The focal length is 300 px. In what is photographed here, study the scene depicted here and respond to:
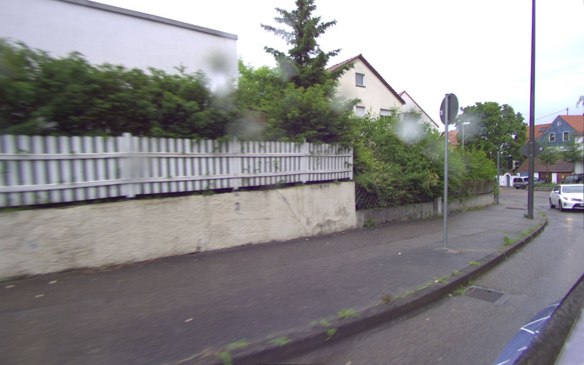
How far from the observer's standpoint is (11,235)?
146 inches

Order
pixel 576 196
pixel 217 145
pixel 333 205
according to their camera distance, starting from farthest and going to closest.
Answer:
pixel 576 196
pixel 333 205
pixel 217 145

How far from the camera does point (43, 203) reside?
13.3ft

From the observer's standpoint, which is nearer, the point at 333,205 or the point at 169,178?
the point at 169,178

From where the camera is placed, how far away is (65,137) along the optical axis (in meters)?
4.09

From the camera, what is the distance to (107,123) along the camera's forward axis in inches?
188

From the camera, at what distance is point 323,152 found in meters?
7.24

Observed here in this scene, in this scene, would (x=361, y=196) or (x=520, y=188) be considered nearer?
(x=361, y=196)

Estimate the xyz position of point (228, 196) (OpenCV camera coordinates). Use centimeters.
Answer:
(-110, 32, 560)

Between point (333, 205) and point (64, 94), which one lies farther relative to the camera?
point (333, 205)

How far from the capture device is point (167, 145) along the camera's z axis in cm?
494

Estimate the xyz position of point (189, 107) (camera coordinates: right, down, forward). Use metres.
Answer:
(-1.64, -1.15, 5.01)

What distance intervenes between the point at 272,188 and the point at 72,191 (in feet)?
11.2

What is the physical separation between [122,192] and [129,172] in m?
0.30

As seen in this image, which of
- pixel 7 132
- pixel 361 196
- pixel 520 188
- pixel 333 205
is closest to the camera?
pixel 7 132

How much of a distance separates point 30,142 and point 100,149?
870 millimetres

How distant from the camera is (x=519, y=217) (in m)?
11.7

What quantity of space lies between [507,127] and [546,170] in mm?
11818

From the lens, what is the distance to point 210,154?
5370 mm

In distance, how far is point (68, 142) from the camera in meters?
4.11

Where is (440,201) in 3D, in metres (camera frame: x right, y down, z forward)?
(5.82, 0.84, 11.51)

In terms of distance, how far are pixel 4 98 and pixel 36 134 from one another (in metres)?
0.53

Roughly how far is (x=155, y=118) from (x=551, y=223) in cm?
1399
